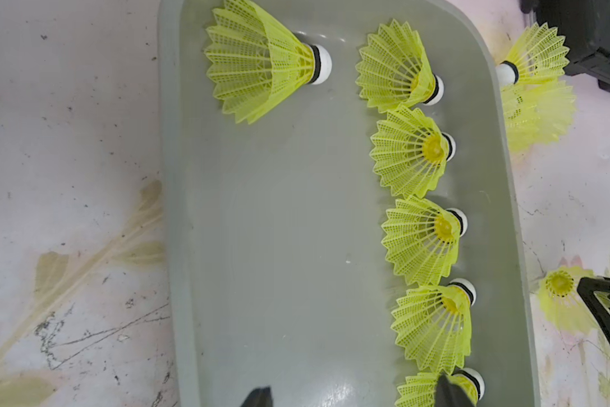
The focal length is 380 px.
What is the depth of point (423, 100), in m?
0.31
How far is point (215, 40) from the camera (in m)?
0.23
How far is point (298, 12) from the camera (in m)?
0.26
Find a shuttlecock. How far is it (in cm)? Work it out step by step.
Pixel: (260, 60)
Edges: (225, 113), (282, 25)
Span in the image = √((282 - 225)² + (113 - 25)²) = 105 px
Physical span ≈ 6.3 cm
Depth = focal length · physical span / span in the image = 380 · 6.3 / 105 = 22.8 cm
